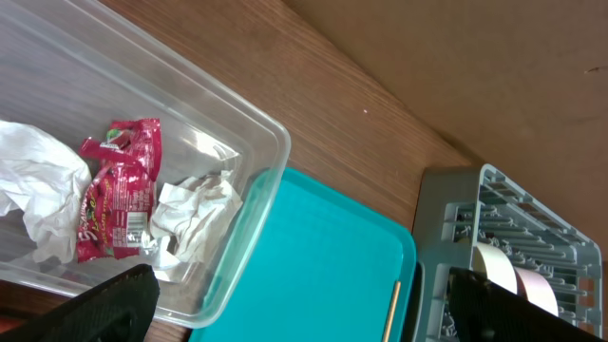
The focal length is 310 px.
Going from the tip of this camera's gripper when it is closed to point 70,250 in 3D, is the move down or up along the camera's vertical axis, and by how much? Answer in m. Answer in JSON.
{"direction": "down", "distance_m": 0.028}

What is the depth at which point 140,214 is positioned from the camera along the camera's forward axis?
29.8 centimetres

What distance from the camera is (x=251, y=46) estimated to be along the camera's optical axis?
1.320 ft

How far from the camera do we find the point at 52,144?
0.257 metres

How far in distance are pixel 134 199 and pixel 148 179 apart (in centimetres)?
2.3

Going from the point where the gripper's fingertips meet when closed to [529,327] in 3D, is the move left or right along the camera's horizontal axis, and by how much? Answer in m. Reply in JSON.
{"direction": "right", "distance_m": 0.048}

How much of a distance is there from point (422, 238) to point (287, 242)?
239 mm

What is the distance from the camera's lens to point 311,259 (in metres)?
0.409

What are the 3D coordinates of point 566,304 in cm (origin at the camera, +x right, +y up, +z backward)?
(58.3, -29.5, -68.1)

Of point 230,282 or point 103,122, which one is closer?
point 230,282

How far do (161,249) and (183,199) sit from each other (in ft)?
0.178

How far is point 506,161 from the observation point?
0.587 m

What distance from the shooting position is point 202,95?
28.8cm

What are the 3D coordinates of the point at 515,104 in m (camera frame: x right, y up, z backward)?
(0.312, 0.099, -0.453)

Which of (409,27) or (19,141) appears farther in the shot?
(409,27)

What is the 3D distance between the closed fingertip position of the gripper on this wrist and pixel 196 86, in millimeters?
231

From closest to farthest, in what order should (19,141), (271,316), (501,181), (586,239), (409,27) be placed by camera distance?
(19,141)
(271,316)
(409,27)
(501,181)
(586,239)

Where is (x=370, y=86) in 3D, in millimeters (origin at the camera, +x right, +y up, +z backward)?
(108, 140, -507)

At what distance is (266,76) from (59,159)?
0.246 m

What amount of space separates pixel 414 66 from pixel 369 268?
0.308 m

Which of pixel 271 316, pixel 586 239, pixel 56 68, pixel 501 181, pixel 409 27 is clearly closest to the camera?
pixel 56 68

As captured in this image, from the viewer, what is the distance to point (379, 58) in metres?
0.470

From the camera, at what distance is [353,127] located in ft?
1.567

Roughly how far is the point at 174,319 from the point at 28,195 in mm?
147

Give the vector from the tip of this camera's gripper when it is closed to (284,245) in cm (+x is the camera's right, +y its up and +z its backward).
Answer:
(-2.5, -5.9, -29.6)

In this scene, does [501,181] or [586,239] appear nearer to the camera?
[501,181]

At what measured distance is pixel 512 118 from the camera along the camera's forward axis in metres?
0.479
